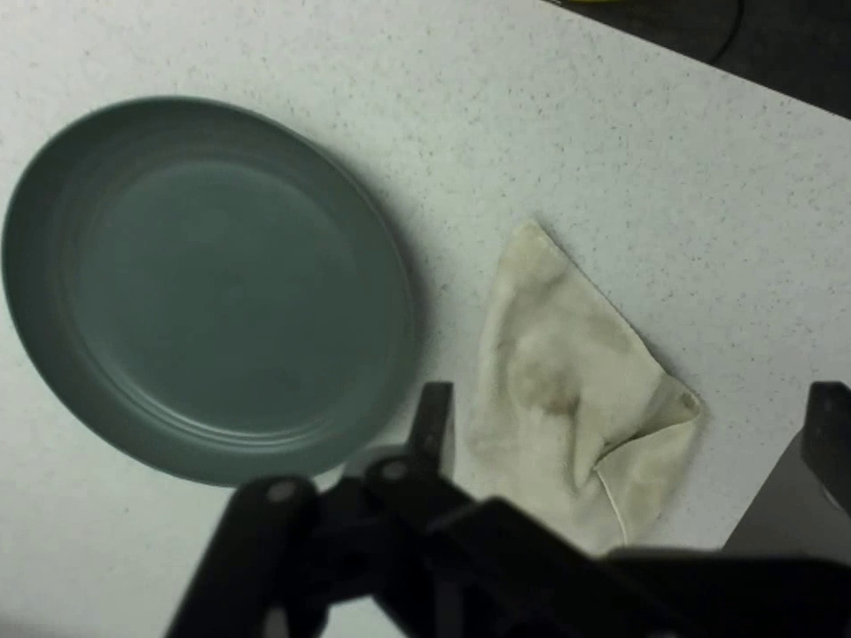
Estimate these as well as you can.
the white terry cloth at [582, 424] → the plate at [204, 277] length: 10.1 inches
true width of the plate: 10.1 inches
